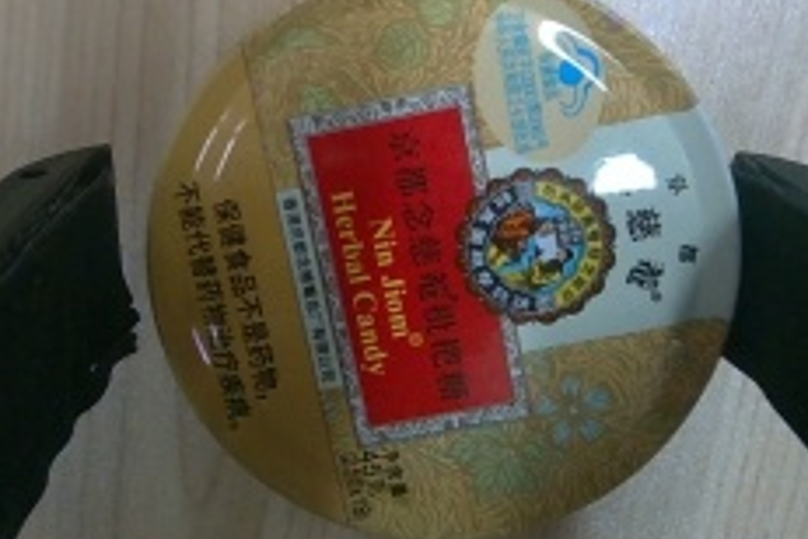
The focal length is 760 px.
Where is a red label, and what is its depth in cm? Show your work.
Pixel: (393, 180)
Edges: (383, 120), (439, 415)
Size in the image = √((439 - 383)² + (415 - 120)²) = 300 px
Actual size ≈ 3.6 cm
Depth = focal length · actual size / size in the image = 760 · 3.6 / 300 = 9.1 cm
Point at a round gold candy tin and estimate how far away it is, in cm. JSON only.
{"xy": [445, 208], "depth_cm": 8.8}
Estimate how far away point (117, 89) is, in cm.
11.3
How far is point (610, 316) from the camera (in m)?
0.09
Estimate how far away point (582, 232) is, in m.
0.09
